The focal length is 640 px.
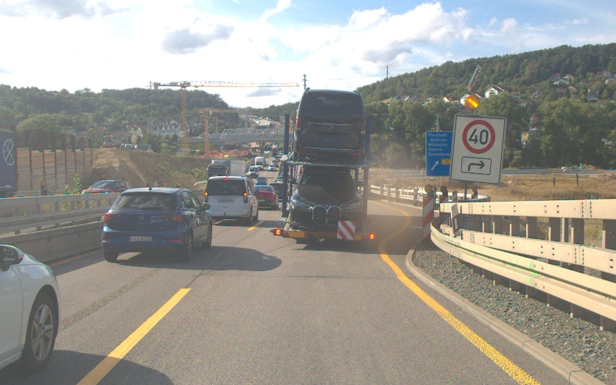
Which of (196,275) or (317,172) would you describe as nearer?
(196,275)

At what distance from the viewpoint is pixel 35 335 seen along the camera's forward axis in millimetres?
5118

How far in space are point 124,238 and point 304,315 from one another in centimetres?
532

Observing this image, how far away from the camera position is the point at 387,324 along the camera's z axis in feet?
23.9

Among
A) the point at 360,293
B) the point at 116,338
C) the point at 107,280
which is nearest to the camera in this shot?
the point at 116,338

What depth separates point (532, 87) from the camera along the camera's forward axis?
15.4 metres

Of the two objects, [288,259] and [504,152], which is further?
[504,152]

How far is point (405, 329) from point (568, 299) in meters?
1.72

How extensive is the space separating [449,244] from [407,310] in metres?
3.63

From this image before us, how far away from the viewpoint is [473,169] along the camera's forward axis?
1586 cm

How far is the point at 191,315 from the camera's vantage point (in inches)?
305

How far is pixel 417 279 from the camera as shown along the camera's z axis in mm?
10872

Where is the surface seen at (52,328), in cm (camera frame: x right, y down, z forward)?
(-216, 110, 548)

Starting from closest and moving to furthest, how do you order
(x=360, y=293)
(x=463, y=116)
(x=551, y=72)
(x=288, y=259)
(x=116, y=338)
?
(x=116, y=338)
(x=360, y=293)
(x=288, y=259)
(x=551, y=72)
(x=463, y=116)

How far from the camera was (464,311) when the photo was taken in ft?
26.5

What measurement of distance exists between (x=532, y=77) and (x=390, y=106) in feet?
11.3

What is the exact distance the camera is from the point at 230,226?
24.5 meters

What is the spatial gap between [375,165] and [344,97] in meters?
1.82

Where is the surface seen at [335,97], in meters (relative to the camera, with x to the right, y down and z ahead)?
(0.68, -2.23, 15.78)

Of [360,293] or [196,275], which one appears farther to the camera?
[196,275]

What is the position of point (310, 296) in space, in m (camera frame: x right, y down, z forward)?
(0.04, 1.40, 9.06)

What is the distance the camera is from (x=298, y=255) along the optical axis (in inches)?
578

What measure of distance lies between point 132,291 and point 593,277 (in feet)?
21.2
